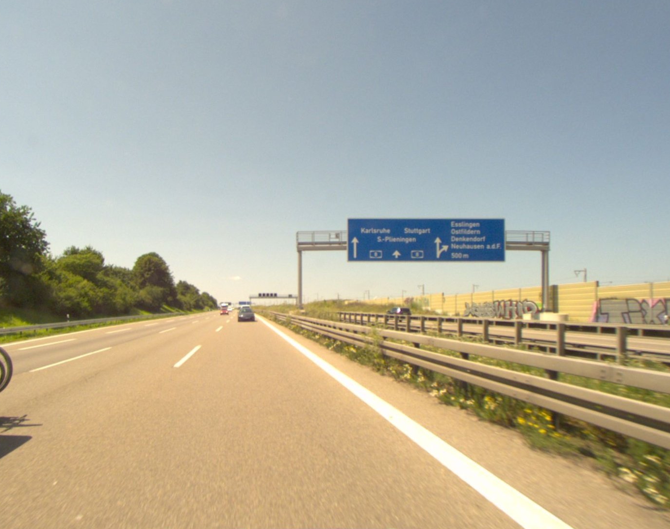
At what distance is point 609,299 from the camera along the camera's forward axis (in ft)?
131

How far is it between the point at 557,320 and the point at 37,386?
37.9 metres

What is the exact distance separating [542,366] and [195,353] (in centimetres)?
1107

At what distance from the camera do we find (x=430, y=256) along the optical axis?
1684 inches

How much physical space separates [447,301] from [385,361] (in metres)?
60.2

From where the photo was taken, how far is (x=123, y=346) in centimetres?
1787

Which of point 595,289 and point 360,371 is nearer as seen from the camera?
point 360,371

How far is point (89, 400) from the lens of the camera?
725 cm

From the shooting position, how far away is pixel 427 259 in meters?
42.7

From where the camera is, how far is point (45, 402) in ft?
23.2

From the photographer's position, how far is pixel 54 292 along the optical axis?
128ft

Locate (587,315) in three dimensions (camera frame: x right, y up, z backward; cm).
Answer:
(2032, -461, -4184)

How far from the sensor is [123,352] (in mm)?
15502

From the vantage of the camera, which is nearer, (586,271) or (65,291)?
(65,291)

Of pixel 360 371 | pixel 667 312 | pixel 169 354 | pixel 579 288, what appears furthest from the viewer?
pixel 579 288

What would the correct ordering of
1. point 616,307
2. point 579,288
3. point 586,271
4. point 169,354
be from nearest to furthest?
1. point 169,354
2. point 616,307
3. point 579,288
4. point 586,271

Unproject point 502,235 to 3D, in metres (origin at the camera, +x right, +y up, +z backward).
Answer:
(14.34, 2.28, -44.33)

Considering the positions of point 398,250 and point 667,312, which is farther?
point 398,250

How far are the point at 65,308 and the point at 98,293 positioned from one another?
11352mm

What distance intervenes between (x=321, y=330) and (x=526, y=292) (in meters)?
36.9

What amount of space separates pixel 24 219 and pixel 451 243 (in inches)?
1461

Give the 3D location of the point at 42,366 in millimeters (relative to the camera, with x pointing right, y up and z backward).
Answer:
(-8867, -3044, -11673)

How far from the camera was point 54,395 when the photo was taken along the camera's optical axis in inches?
301
